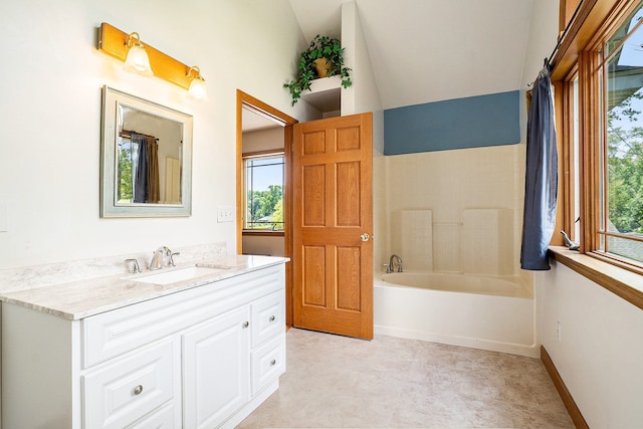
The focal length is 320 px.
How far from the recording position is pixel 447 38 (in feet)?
10.1

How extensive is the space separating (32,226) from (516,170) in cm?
380

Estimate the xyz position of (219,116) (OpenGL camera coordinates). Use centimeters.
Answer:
(-73, 70, -229)

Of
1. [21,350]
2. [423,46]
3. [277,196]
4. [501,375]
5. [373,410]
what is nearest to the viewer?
[21,350]

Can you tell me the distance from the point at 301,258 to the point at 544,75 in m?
2.37

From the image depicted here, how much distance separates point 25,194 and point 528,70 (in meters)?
3.74

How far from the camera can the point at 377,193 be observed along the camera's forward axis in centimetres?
351

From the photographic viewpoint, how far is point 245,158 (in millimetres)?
5316

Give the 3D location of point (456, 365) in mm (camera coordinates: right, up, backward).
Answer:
(999, -1114, -2379)

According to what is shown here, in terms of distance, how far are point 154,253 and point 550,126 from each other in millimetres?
2548

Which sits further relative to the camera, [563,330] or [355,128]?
[355,128]

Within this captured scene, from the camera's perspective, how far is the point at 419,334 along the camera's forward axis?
2.87 metres

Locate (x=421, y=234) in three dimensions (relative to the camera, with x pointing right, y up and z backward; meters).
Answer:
(1.16, -0.23, -3.74)

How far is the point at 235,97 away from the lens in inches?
96.0

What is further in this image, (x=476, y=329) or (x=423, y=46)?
(x=423, y=46)

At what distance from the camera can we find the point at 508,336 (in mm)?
2600

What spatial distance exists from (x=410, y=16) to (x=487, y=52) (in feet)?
2.75

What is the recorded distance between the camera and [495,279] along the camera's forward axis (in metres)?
3.22

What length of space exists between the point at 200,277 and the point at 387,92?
124 inches

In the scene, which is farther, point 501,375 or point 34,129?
point 501,375

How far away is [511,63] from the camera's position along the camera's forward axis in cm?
315

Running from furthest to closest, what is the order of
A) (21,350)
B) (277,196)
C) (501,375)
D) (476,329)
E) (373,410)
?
(277,196)
(476,329)
(501,375)
(373,410)
(21,350)

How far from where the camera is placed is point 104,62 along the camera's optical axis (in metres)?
1.58
